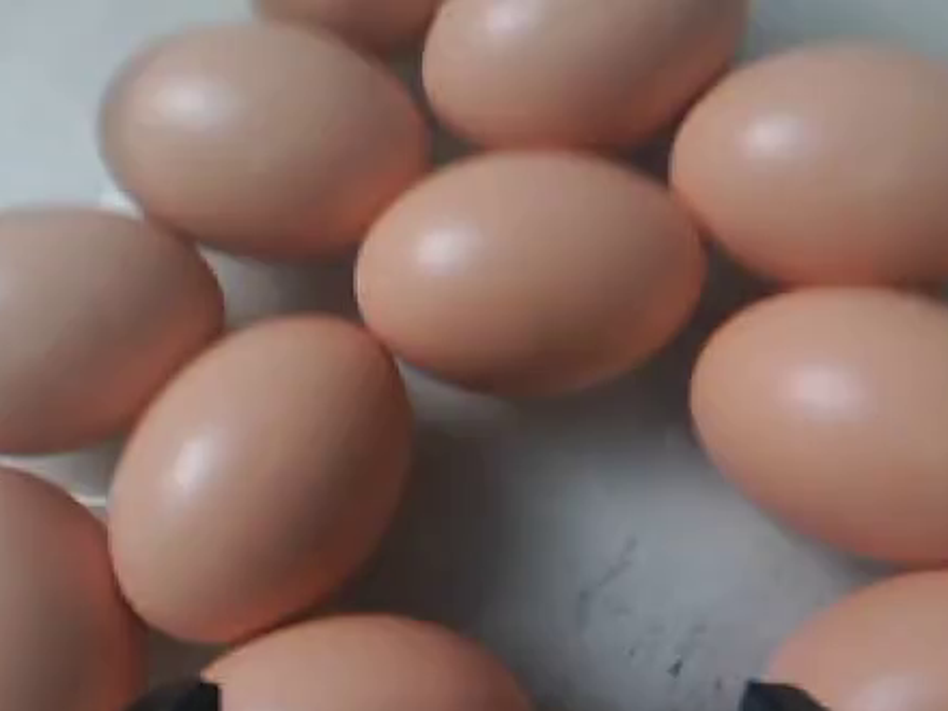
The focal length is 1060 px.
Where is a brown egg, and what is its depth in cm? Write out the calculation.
Pixel: (26, 335)
Edge pixels: (42, 210), (42, 451)
Size in pixels = 451 - 210 = 241 px
Real size ≈ 3.8 cm
Distance from the camera = focal length · real size / size in pixels = 1060 · 3.8 / 241 = 16.7 cm
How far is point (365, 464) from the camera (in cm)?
16.0
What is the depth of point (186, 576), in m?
0.155
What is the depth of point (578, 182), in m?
0.164
